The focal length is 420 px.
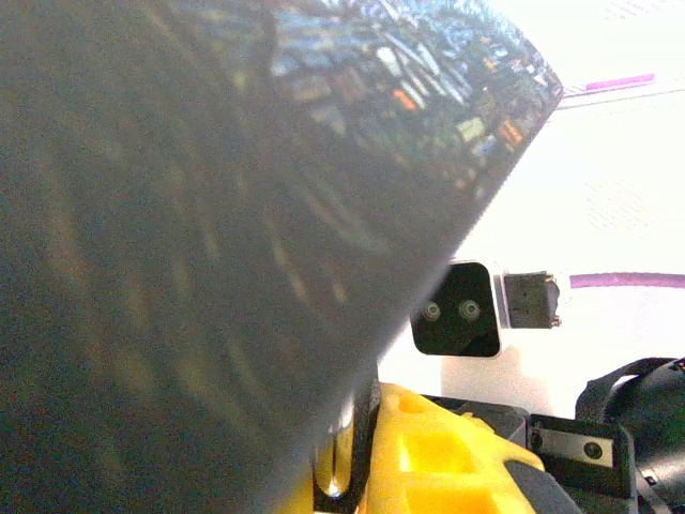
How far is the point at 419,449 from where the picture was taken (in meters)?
0.07

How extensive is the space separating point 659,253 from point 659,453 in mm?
557

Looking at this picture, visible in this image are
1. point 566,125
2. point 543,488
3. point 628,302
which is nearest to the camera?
point 543,488

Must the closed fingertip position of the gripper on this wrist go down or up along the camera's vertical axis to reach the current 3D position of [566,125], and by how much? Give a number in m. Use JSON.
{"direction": "up", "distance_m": 0.260}

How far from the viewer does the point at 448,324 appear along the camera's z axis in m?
0.19

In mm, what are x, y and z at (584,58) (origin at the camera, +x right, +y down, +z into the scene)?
(347, -279, 580)

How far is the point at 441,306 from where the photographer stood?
0.19 m

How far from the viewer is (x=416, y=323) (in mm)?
196

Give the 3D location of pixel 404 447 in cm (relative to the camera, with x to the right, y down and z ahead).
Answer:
(1.1, 3.0, 6.8)

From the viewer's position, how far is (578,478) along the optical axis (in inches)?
6.09

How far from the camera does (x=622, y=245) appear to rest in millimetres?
640

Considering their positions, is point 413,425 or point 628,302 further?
point 628,302

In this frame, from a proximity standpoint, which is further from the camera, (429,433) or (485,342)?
(485,342)

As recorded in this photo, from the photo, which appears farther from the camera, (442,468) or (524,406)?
(524,406)

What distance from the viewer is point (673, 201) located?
0.62 metres

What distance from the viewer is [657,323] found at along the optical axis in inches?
23.68

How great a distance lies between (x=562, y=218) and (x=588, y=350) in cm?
21.0

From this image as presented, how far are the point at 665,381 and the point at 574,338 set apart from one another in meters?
0.49

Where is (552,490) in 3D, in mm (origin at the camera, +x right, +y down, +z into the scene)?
(29, 31, 55)

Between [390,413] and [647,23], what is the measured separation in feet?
2.17

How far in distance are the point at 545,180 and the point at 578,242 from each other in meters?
0.12

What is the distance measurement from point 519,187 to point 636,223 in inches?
7.05

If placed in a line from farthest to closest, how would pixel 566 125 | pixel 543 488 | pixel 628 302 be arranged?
pixel 566 125, pixel 628 302, pixel 543 488

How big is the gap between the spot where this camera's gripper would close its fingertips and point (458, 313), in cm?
10.5

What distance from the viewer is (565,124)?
698 mm

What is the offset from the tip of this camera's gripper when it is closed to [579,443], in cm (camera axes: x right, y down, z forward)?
(9.1, 3.5, 6.4)

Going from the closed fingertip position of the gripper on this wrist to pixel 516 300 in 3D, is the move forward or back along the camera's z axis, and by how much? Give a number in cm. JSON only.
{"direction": "forward", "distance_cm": 8.3}
